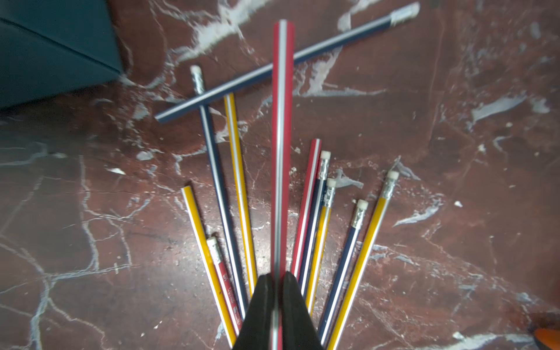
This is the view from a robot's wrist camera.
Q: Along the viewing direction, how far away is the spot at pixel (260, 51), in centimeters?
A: 14.3
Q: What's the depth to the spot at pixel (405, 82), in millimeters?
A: 139
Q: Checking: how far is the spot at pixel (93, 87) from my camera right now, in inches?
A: 6.1
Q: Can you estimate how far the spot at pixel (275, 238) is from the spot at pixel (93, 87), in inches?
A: 7.2
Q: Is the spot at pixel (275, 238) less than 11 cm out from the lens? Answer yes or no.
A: Yes
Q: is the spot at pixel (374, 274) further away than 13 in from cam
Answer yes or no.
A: No
